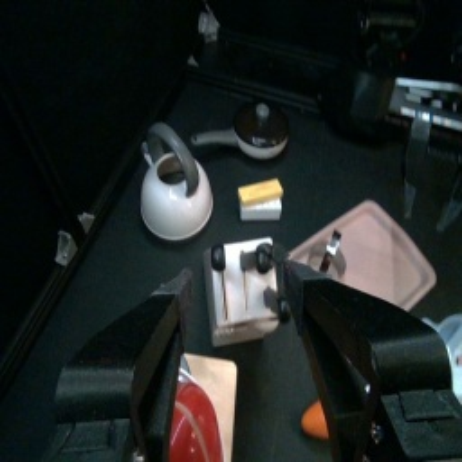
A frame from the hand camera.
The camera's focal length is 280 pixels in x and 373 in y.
Operator: Reply with right or left: which side of the apple is the yellow wedge on in the image?
Robot: right
Operator: Taking the black pot @ 262,123 as reference, does the white kettle lie to the right or left of it in the picture?
Robot: left
Operator: Considering only the image's vertical axis, to reach the small white wheeled toy, which way does the yellow wedge need to move?
Robot: down
